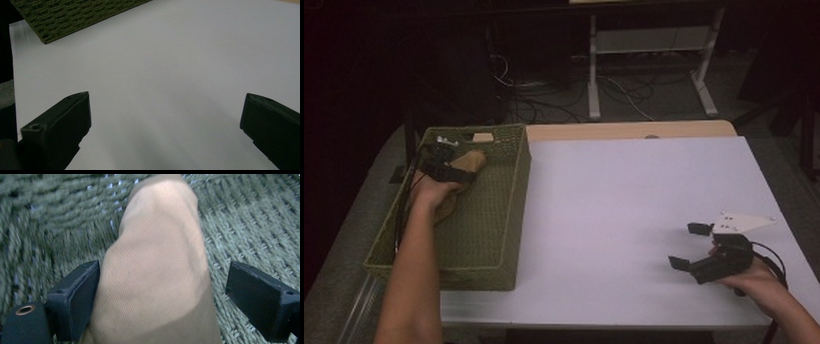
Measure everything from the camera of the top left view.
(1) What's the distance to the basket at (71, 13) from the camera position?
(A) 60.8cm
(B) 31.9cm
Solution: B
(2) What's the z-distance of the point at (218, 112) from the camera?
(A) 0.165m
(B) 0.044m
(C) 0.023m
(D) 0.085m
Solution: A
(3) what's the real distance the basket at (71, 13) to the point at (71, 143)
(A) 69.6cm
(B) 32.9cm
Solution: B
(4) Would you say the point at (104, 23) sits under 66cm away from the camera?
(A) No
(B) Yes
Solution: B
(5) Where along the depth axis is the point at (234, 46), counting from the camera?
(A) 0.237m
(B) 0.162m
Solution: A
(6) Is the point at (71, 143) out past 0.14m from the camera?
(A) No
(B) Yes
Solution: A
